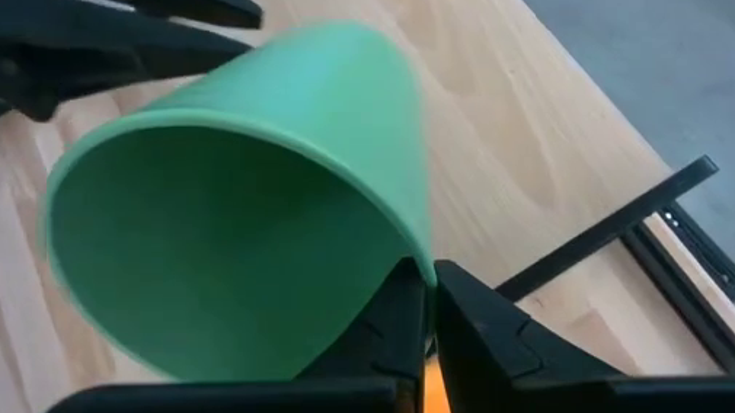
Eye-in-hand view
(1) in the picture how much farther away the spot at pixel [275, 172] is than the spot at pixel [210, 217]
Report lengths in inches. No need to be exact.
Solution: 1 in.
(2) Which is the more distant of the spot at pixel [239, 298] and the spot at pixel [48, 151]?
a) the spot at pixel [239, 298]
b) the spot at pixel [48, 151]
Solution: b) the spot at pixel [48, 151]
(3) Could you estimate how far the spot at pixel [294, 259] is from the camera?
a) 6 in
b) 4 in
c) 13 in
d) 9 in
Solution: a) 6 in
(4) what is distance of the spot at pixel [93, 22] to the camera
a) 6 in
b) 3 in
Solution: a) 6 in
